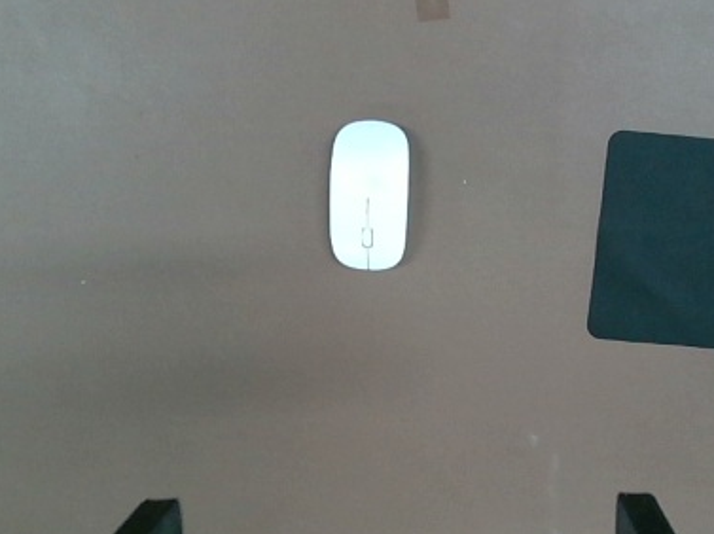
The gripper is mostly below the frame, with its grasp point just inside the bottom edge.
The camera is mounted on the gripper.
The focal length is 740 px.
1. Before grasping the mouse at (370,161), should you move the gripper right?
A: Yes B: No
B
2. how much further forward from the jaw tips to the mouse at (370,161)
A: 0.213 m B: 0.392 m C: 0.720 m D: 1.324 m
B
